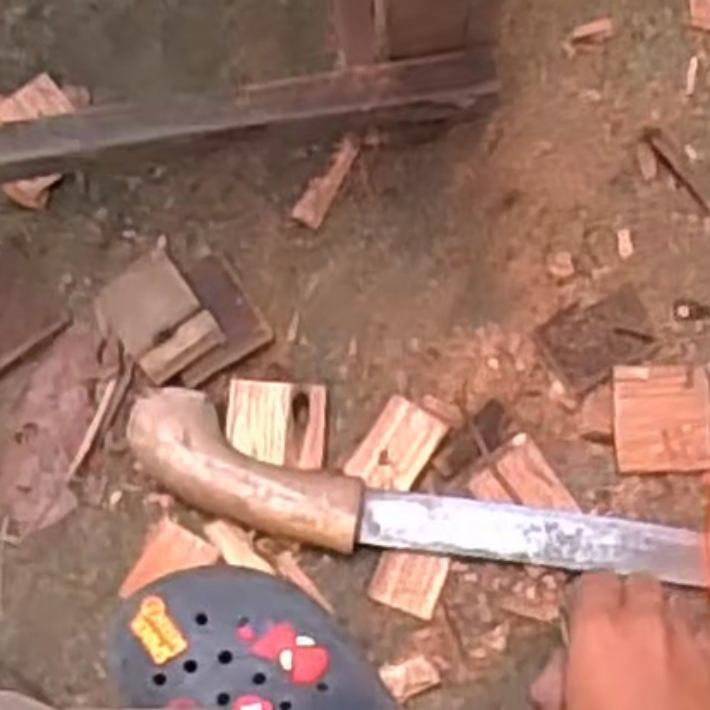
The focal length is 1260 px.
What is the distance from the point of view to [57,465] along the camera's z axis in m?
0.677

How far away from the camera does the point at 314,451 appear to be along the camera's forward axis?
67.7 cm

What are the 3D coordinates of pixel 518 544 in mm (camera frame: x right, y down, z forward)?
(87, 101, 668)

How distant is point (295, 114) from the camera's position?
62.8 centimetres

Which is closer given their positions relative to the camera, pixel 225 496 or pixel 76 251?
pixel 225 496

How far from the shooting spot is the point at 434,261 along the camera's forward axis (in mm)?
713

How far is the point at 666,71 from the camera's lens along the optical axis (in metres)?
0.737

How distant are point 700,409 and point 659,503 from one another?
56 millimetres

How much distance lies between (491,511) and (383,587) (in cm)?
7.0

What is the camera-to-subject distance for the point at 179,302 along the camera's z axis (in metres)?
0.668

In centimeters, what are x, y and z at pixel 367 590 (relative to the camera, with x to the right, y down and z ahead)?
(0.7, 12.6, 66.8)

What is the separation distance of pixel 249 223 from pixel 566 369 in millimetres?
195

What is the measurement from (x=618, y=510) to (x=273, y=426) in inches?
7.56

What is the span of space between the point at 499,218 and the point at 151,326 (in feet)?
0.679

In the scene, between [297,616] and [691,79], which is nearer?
[297,616]

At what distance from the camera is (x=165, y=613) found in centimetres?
61.7

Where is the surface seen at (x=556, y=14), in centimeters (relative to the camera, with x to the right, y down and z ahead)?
(11.8, -20.0, 74.6)

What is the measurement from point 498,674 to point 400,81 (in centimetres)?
31.3

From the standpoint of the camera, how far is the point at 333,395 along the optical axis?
0.691 metres

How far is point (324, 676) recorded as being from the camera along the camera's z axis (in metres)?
0.613

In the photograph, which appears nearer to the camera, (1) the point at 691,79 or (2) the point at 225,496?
(2) the point at 225,496
